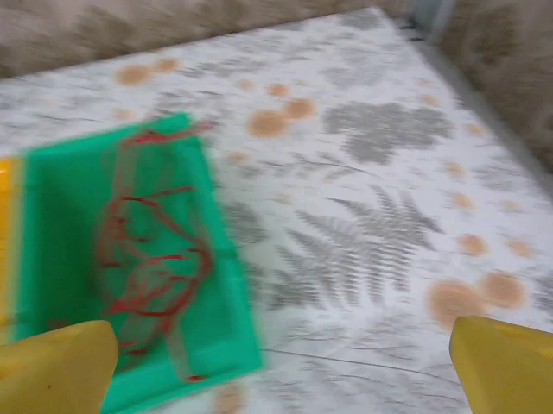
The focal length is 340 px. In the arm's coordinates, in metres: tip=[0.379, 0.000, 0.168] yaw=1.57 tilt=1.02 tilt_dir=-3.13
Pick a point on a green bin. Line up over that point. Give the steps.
Green bin: at (52, 216)
Spot straight below the gripper: (288, 389)
Error right in the picture: about -0.160 m
Error up in the picture: about 0.103 m
Picture right, in the arm's axes = (cos(yaw), sin(yaw)) = (cos(1.57), sin(1.57)) = (0.001, 1.000)
Picture up, in the arm's axes = (-sin(yaw), cos(yaw)) = (-1.000, 0.001)
Move = error right * picture right + error up * picture up = -0.160 * (0.001, 1.000) + 0.103 * (-1.000, 0.001) = (-0.103, -0.160) m
Goal = tip + move = (0.379, 0.000) + (-0.103, -0.160) = (0.276, -0.160) m
Distance to move = sqrt((-0.103)^2 + (-0.160)^2) = 0.190 m
Lined up before moving (within 0.02 m)? 0.190 >= 0.02, so no
